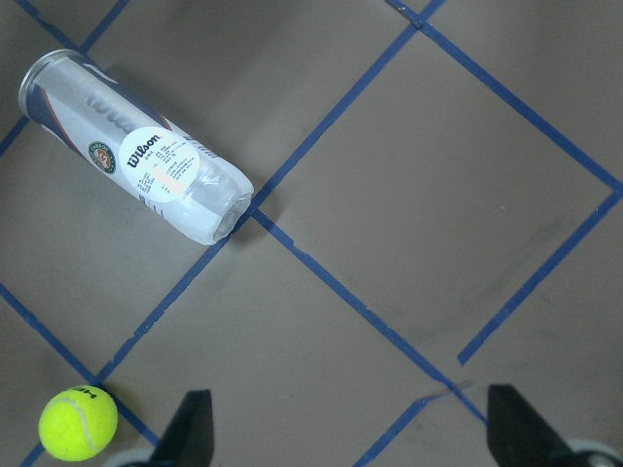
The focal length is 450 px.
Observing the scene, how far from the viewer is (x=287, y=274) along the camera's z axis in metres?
0.43

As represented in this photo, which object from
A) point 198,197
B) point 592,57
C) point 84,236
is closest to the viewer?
point 198,197

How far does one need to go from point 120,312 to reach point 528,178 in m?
0.41

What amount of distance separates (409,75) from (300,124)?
0.11 metres

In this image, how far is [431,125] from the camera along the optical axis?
42.0cm

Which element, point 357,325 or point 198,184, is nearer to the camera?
point 198,184

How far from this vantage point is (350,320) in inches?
16.84

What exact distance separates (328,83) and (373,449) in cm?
35.0

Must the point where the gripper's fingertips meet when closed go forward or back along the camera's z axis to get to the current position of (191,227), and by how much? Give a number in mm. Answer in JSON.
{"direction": "forward", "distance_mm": 217}

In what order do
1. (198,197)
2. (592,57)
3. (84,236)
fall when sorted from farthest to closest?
(84,236) → (592,57) → (198,197)

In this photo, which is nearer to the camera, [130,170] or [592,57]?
[130,170]

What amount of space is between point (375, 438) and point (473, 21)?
399mm

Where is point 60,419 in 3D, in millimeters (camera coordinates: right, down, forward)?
(-222, 163, 396)

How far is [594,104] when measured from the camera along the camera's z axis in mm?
405

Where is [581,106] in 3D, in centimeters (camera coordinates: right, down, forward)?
(24.2, -11.6, 40.6)

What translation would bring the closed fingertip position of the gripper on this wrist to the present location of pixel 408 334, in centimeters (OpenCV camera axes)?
(7.7, 3.5, 26.2)

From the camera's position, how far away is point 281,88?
1.427 feet

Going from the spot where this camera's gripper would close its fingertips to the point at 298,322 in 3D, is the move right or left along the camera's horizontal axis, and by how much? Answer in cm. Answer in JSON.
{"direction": "left", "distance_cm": 2.6}

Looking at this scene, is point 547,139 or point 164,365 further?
point 164,365

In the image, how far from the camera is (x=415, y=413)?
16.60 inches

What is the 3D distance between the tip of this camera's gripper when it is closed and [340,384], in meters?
0.28

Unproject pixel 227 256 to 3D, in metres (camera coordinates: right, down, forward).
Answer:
(-0.083, 0.021, 0.440)

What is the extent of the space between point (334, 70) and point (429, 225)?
17.2cm

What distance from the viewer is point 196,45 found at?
44.4cm

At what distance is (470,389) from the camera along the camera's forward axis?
41.6 cm

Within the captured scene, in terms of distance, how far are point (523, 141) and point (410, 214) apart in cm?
12.1

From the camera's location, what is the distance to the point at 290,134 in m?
0.43
